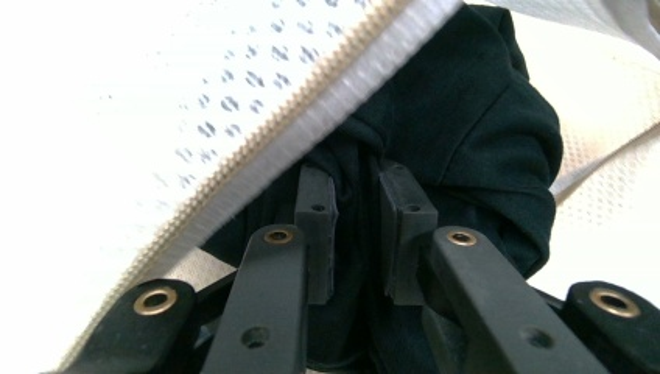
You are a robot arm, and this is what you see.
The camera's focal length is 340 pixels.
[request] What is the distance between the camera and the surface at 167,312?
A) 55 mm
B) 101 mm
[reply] A
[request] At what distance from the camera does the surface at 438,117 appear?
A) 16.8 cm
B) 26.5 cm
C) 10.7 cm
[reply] C
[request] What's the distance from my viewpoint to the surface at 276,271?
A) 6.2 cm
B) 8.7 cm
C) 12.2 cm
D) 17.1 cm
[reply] A
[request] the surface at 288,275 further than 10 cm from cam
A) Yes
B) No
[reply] B
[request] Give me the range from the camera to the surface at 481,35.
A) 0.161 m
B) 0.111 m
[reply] B
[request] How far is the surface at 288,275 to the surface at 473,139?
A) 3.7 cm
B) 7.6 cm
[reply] B
